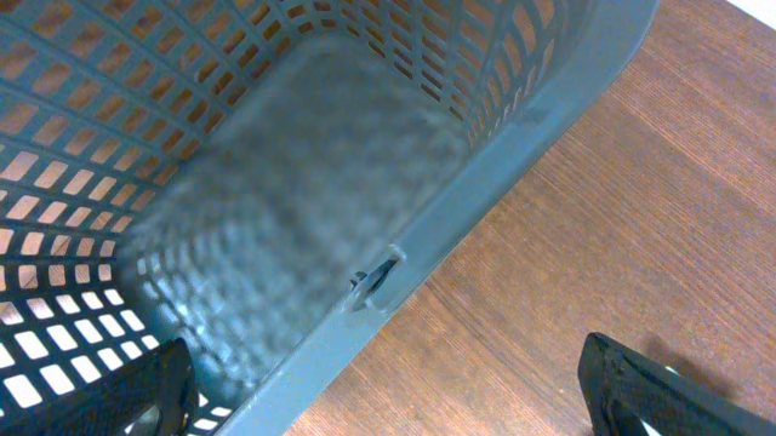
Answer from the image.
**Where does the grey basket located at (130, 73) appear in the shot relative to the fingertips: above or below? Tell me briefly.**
The grey basket located at (130, 73) appears above the fingertips in the shot.

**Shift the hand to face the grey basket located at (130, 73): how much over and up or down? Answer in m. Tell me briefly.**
0.204m to the left and 0.040m up should do it.

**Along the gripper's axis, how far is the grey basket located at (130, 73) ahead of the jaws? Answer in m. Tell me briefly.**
0.255m more.

